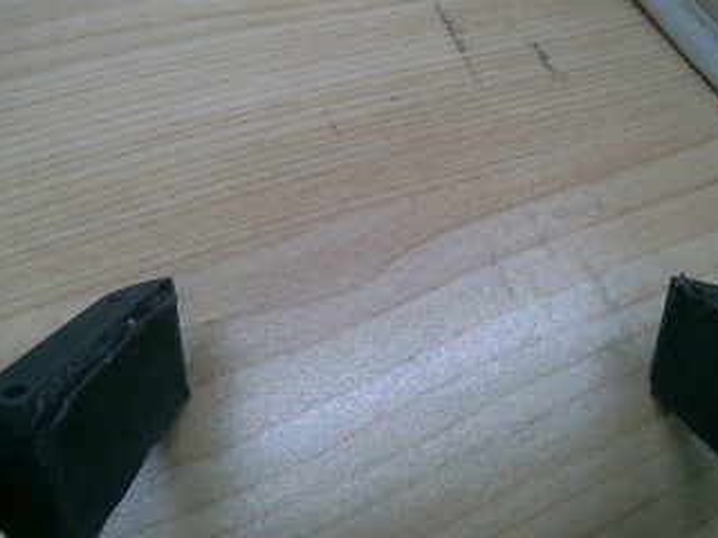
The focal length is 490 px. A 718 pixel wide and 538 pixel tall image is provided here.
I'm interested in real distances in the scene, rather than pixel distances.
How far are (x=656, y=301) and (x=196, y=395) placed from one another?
0.100 metres

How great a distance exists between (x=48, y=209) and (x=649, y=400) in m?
0.143

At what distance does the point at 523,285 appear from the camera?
0.353 feet

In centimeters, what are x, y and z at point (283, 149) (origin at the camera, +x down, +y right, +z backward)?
(-3.1, -1.9, -12.7)

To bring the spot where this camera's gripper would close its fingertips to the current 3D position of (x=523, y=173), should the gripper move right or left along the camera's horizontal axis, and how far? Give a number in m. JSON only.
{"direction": "right", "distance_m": 0.030}

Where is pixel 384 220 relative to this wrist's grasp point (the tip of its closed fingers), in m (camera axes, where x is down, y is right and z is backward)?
(-0.019, -0.005, -0.003)

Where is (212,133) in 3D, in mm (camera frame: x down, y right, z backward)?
(-36, -39, -130)

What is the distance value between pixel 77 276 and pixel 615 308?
12.1 centimetres

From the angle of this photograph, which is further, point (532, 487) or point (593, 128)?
point (593, 128)

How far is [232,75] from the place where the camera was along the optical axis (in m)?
0.139

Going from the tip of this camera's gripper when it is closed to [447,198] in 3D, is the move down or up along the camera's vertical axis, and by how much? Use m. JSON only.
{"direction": "up", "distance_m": 0.025}

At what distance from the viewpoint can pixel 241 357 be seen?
10.2 centimetres

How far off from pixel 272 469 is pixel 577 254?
0.263 ft

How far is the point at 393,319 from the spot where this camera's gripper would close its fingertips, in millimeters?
10

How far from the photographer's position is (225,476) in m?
0.092

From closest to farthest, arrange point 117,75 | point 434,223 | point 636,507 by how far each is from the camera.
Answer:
point 636,507 → point 434,223 → point 117,75

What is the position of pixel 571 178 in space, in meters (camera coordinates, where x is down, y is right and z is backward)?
(-0.023, 0.053, -0.120)

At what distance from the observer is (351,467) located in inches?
3.62

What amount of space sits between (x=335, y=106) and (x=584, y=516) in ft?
0.363

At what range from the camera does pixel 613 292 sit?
4.17 inches

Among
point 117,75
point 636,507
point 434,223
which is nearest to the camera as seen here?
point 636,507

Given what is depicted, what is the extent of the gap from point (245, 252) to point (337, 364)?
0.113 feet

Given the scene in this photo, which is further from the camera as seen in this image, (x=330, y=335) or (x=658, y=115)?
(x=658, y=115)

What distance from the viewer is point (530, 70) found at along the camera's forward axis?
0.449ft

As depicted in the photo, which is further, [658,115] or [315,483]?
[658,115]

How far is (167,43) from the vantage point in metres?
0.146

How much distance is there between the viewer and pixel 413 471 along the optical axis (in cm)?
9.1
